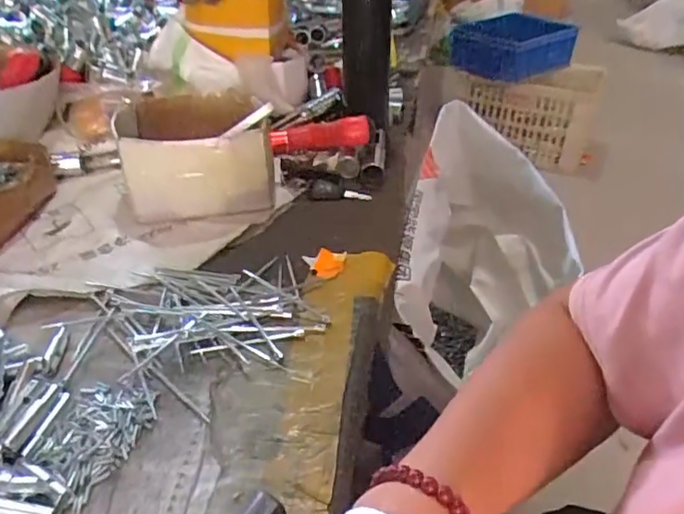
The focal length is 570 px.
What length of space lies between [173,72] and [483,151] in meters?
0.46

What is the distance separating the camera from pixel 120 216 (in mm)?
647

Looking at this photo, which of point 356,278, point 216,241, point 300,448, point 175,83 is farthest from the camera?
point 175,83

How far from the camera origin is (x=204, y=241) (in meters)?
0.59

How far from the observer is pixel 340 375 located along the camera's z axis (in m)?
0.43

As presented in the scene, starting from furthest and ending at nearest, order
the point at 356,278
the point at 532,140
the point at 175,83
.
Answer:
the point at 532,140 → the point at 175,83 → the point at 356,278

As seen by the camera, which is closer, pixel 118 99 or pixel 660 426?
pixel 660 426

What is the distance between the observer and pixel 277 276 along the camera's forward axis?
1.748 ft

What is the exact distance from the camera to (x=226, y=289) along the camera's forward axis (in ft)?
1.68

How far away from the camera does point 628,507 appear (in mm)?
287

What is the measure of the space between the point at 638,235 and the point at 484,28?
127.0cm

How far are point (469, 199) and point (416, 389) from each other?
0.36m

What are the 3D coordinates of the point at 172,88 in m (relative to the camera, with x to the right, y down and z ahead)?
(-0.246, -0.245, 0.830)

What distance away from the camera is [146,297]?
496mm

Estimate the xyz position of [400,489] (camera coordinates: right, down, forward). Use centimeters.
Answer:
(2.9, 11.3, 27.7)

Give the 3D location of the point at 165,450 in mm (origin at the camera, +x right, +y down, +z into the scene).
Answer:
(-116, 127, 374)

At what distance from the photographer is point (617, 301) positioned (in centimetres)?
32.1

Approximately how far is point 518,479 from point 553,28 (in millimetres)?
2287

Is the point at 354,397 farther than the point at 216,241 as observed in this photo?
No

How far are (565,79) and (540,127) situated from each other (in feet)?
0.77

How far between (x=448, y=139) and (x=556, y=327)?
496mm

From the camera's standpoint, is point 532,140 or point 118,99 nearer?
point 118,99

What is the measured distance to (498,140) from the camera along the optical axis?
81.9cm
